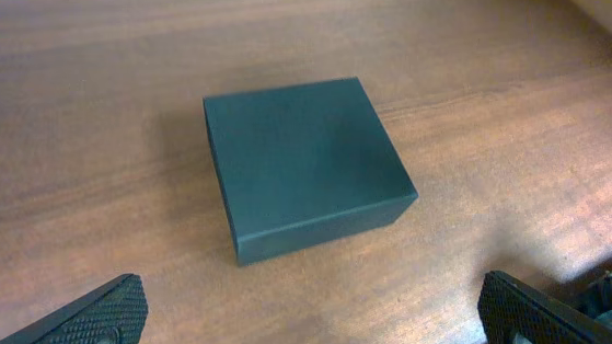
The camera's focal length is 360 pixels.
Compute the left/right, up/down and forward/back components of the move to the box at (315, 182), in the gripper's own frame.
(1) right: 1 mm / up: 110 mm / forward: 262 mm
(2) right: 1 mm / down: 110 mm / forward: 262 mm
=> 2
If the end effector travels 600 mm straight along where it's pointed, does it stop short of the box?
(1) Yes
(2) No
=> 2
